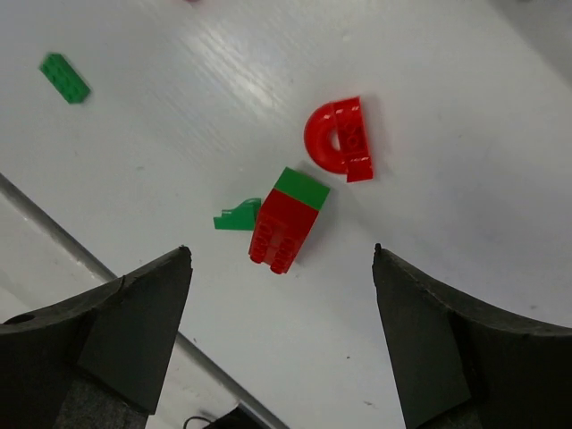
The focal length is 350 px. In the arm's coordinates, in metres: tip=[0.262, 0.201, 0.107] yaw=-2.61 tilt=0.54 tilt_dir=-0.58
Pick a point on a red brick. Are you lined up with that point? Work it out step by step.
Red brick: at (284, 224)
Spot straight below the gripper: (315, 200)
Gap right in the image ≈ -0.014 m
Gap up in the image ≈ -0.010 m
Image right, in the arm's axes = (cos(yaw), sin(yaw)) = (cos(-2.61), sin(-2.61)) = (-0.862, -0.507)
Image up, in the arm's axes = (-sin(yaw), cos(yaw)) = (0.507, -0.862)
Move = gap right * image right + gap up * image up = -0.014 * (-0.862, -0.507) + (-0.010) * (0.507, -0.862) = (0.007, 0.016) m
Goal = tip + move = (0.262, 0.201) + (0.007, 0.016) = (0.269, 0.217) m
Length of the move = sqrt(0.007^2 + 0.016^2) = 0.017 m
Lined up (within 0.02 m)? 0.017 < 0.02, so yes
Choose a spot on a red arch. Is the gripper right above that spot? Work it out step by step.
Red arch: at (338, 138)
Spot straight below the gripper: (315, 200)
Gap right in the image ≈ 0.009 m
Gap up in the image ≈ 0.033 m
Image right, in the arm's axes = (cos(yaw), sin(yaw)) = (cos(-2.61), sin(-2.61)) = (-0.862, -0.507)
Image up, in the arm's axes = (-sin(yaw), cos(yaw)) = (0.507, -0.862)
Move = gap right * image right + gap up * image up = 0.009 * (-0.862, -0.507) + 0.033 * (0.507, -0.862) = (0.009, -0.033) m
Goal = tip + move = (0.262, 0.201) + (0.009, -0.033) = (0.271, 0.168) m
Length of the move = sqrt(0.009^2 + (-0.033)^2) = 0.034 m
Lined up (within 0.02 m)? 0.034 >= 0.02, so no
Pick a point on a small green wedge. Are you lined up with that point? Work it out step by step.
Small green wedge: at (237, 217)
Spot straight below the gripper: (315, 200)
Gap right in the image ≈ -0.059 m
Gap up in the image ≈ -0.023 m
Image right, in the arm's axes = (cos(yaw), sin(yaw)) = (cos(-2.61), sin(-2.61)) = (-0.862, -0.507)
Image up, in the arm's axes = (-sin(yaw), cos(yaw)) = (0.507, -0.862)
Move = gap right * image right + gap up * image up = -0.059 * (-0.862, -0.507) + (-0.023) * (0.507, -0.862) = (0.039, 0.050) m
Goal = tip + move = (0.262, 0.201) + (0.039, 0.050) = (0.301, 0.251) m
Length of the move = sqrt(0.039^2 + 0.050^2) = 0.063 m
Lined up (within 0.02 m)? 0.063 >= 0.02, so no
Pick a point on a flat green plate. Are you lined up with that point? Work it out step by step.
Flat green plate: at (64, 78)
Spot straight below the gripper: (315, 200)
Gap right in the image ≈ -0.185 m
Gap up in the image ≈ 0.068 m
Image right, in the arm's axes = (cos(yaw), sin(yaw)) = (cos(-2.61), sin(-2.61)) = (-0.862, -0.507)
Image up, in the arm's axes = (-sin(yaw), cos(yaw)) = (0.507, -0.862)
Move = gap right * image right + gap up * image up = -0.185 * (-0.862, -0.507) + 0.068 * (0.507, -0.862) = (0.194, 0.035) m
Goal = tip + move = (0.262, 0.201) + (0.194, 0.035) = (0.456, 0.236) m
Length of the move = sqrt(0.194^2 + 0.035^2) = 0.197 m
Lined up (within 0.02 m)? 0.197 >= 0.02, so no
